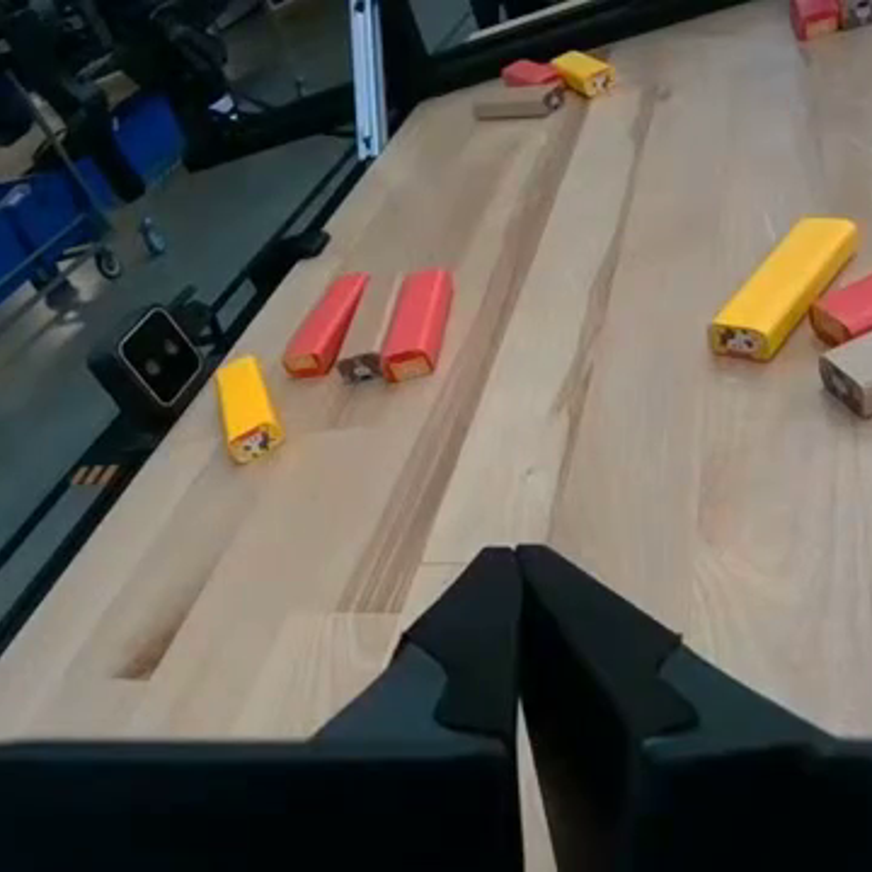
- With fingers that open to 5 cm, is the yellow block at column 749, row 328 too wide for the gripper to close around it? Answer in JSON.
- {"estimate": false}
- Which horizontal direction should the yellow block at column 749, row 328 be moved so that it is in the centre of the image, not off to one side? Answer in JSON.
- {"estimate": "left"}
